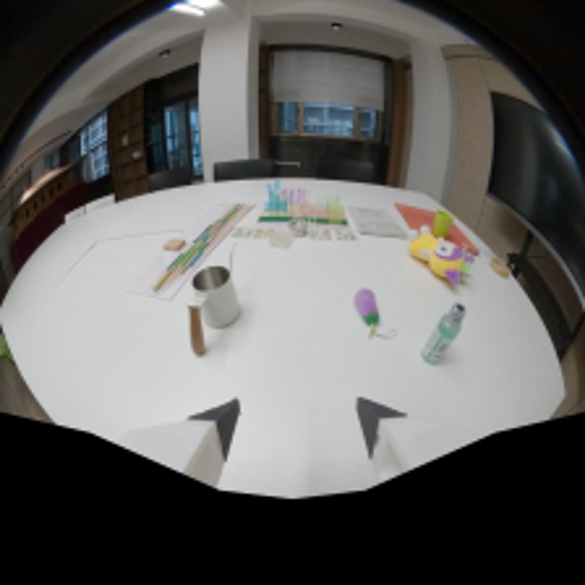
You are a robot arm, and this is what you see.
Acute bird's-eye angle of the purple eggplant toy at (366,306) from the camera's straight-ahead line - 15°
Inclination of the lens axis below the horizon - 41°
